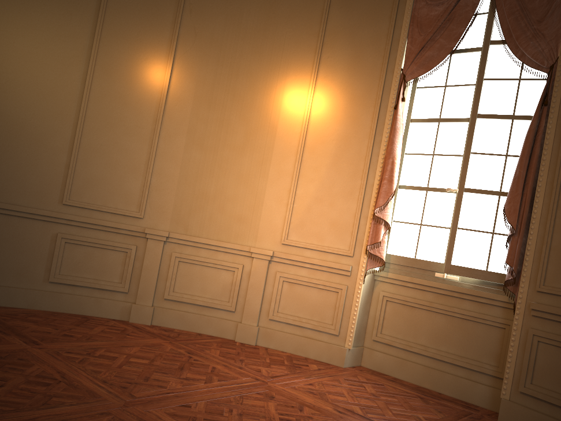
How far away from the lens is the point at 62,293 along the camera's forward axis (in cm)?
473

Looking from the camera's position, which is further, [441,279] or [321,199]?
[321,199]

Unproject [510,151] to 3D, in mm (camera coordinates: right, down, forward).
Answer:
(1829, -475, 4007)

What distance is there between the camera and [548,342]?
3331 mm

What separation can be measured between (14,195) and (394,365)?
11.9 ft

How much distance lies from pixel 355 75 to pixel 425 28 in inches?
28.5

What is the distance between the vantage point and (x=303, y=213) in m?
4.76

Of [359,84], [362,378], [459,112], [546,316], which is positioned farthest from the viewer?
[359,84]

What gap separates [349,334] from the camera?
4.44 metres

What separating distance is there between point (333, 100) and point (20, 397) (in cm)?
345

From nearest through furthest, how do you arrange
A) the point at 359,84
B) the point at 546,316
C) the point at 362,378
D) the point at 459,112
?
the point at 546,316 → the point at 362,378 → the point at 459,112 → the point at 359,84

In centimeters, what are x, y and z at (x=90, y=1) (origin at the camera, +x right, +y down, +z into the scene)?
(-171, -189, 484)

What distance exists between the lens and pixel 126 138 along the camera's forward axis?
16.1 ft

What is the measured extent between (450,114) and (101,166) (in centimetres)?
319

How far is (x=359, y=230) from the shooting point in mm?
4533

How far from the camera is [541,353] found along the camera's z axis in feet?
11.1

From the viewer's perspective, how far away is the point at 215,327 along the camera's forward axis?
4.81 metres

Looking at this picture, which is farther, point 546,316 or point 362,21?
point 362,21

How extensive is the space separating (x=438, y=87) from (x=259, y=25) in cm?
180

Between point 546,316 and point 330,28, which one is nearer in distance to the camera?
point 546,316

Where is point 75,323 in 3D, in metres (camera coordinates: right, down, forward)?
(-1.72, 0.96, 4.38)

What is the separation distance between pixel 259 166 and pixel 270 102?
2.04 ft

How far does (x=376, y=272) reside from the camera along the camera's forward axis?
4.49 meters
